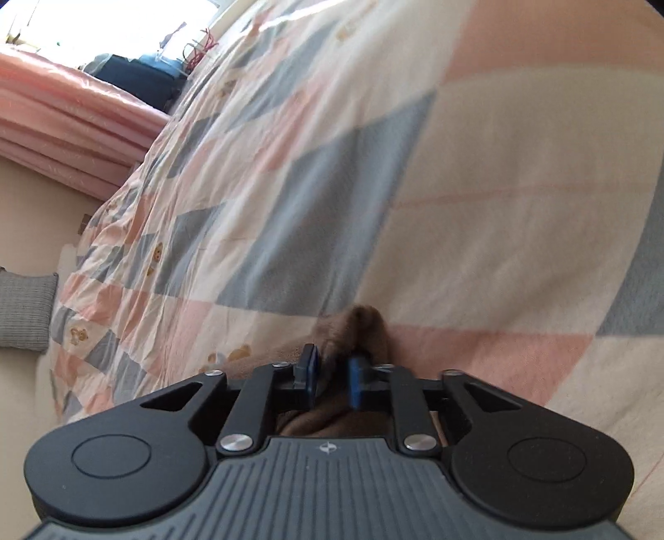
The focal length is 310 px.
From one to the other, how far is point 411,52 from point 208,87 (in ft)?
2.119

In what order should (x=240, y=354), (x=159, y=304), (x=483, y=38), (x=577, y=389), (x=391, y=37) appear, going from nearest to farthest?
(x=577, y=389) → (x=483, y=38) → (x=391, y=37) → (x=240, y=354) → (x=159, y=304)

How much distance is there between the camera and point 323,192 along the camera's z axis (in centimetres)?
20.0

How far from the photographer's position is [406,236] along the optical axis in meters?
0.153

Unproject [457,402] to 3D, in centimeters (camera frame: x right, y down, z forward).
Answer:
(3.3, 3.1, 7.3)

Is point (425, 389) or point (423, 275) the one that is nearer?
point (425, 389)

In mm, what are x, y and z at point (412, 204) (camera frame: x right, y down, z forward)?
(41, -40, 152)

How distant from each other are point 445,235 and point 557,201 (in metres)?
0.056

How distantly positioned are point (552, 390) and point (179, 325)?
34.9 centimetres

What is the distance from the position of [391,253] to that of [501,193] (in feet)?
0.209

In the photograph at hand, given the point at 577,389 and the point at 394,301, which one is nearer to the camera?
the point at 577,389

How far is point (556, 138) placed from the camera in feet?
0.324

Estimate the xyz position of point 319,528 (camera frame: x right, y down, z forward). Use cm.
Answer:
(-0.2, 3.6, 3.5)

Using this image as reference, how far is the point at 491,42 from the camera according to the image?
10.7 cm

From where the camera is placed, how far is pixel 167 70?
56.08 inches

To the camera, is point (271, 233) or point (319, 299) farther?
point (271, 233)

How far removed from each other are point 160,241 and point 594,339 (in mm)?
564

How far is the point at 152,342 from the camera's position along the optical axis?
15.40 inches

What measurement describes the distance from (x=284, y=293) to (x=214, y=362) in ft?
0.325

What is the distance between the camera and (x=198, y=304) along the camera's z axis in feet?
0.973

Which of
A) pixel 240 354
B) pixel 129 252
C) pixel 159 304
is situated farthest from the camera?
pixel 129 252

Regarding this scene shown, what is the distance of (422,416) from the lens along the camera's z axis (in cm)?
6.8

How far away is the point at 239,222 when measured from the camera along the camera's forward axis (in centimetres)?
27.7
